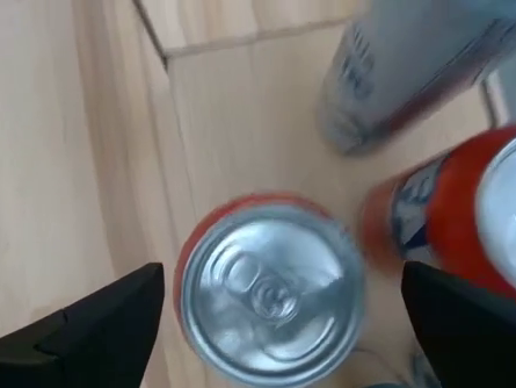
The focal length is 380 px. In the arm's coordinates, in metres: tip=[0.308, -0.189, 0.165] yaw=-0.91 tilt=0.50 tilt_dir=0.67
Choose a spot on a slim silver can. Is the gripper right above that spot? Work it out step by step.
Slim silver can: at (429, 70)
Where the gripper would land: (288, 274)
Gap right in the image ≈ 0.045 m
Gap up in the image ≈ 0.065 m
Image right, in the arm's axes = (cos(yaw), sin(yaw)) = (cos(-0.91), sin(-0.91)) = (0.614, -0.790)
Image up, in the arm's axes = (-sin(yaw), cos(yaw)) = (0.790, 0.614)
Move = gap right × image right + gap up × image up = 0.045 × (0.614, -0.790) + 0.065 × (0.790, 0.614) = (0.079, 0.004) m
New position = tip + move = (0.308, -0.189) + (0.079, 0.004) = (0.387, -0.185) m
Length of the move = √(0.079² + 0.004²) = 0.079 m
Lined up (within 0.02 m)? 0.079 ≥ 0.02, so no
